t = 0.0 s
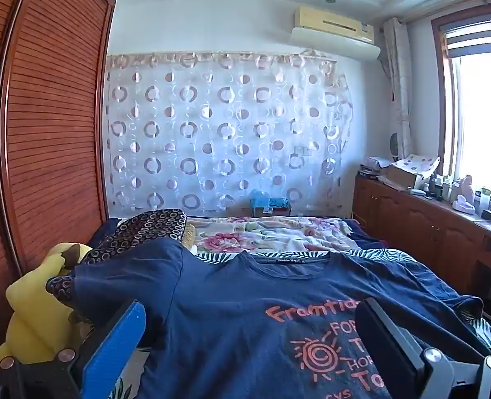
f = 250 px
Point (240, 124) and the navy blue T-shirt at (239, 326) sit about 1.9 meters from each other.
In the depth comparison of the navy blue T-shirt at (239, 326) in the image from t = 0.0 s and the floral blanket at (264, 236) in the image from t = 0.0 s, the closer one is the navy blue T-shirt.
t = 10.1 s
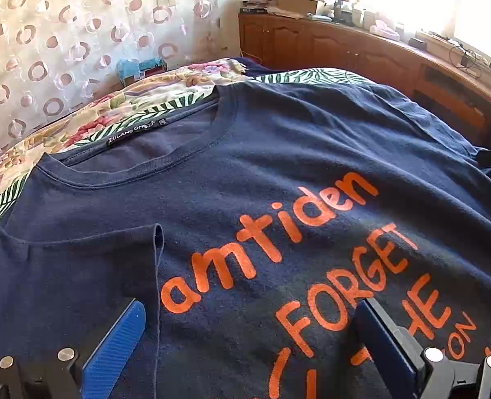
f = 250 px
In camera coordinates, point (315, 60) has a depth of 1.4 meters.
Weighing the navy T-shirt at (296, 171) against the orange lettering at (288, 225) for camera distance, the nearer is the orange lettering.
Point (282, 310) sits 0.1 meters from the camera.
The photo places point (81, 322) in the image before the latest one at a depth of 0.3 meters.
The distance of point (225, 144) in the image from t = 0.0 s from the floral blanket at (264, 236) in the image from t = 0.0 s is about 1.1 meters.
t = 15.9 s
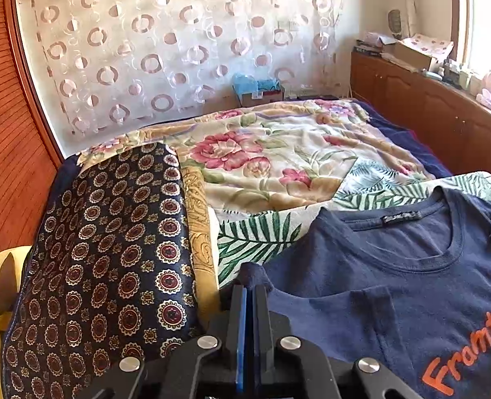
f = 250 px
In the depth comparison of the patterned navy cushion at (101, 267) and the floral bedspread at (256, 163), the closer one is the patterned navy cushion.
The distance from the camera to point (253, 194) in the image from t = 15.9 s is 0.7 meters.
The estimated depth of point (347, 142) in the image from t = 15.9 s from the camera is 0.9 meters.
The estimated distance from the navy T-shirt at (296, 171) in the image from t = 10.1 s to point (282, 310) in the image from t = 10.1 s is 0.1 meters.
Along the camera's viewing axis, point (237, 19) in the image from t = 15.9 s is 1.4 meters out.
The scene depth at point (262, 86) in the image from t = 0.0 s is 2.0 meters.
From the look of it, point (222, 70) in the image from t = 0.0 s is 1.9 meters from the camera.
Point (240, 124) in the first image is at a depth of 2.1 meters.
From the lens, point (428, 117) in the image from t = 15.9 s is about 1.2 meters away.
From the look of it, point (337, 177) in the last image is 0.7 meters from the camera.
